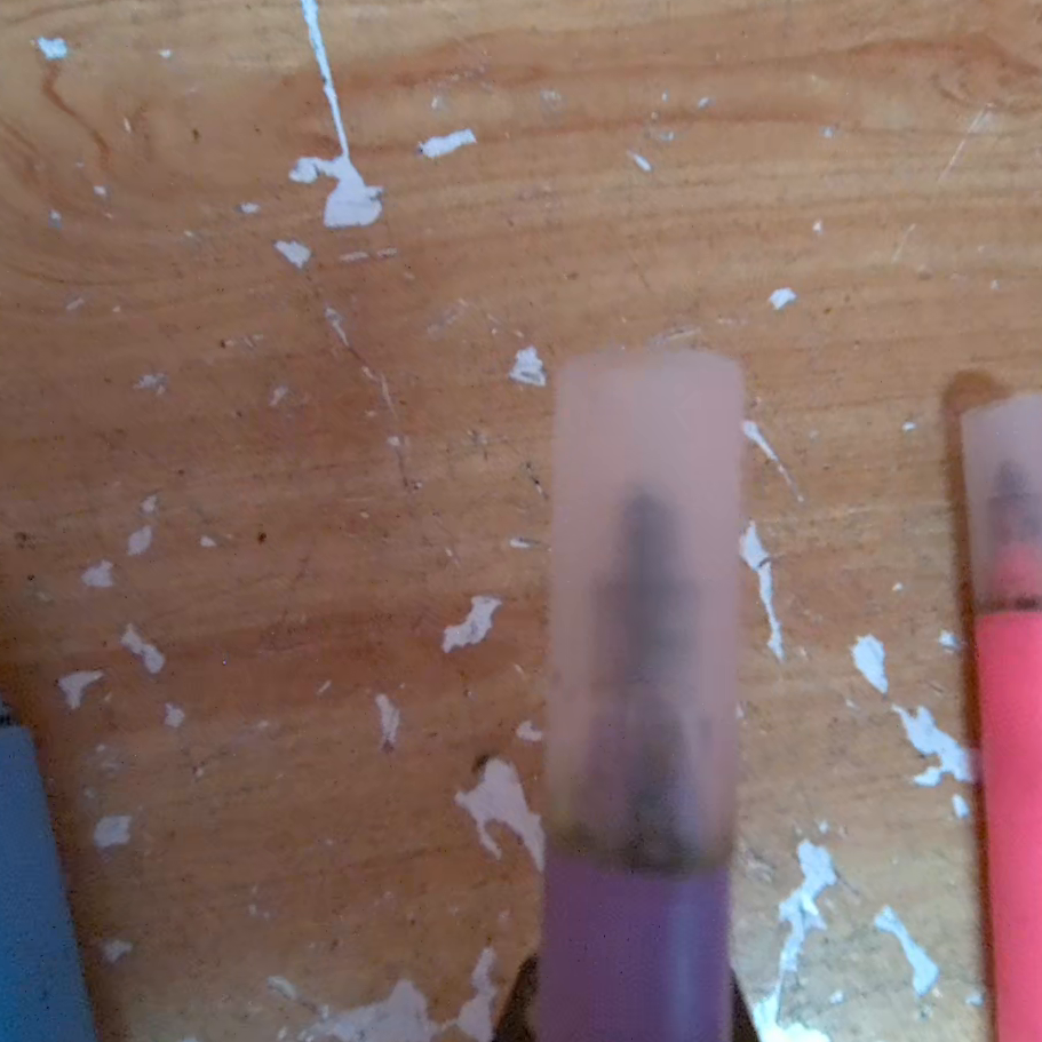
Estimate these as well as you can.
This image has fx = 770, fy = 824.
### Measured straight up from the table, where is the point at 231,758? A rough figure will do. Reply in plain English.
Measured up from the table, the point at 231,758 is at 0.00 m.

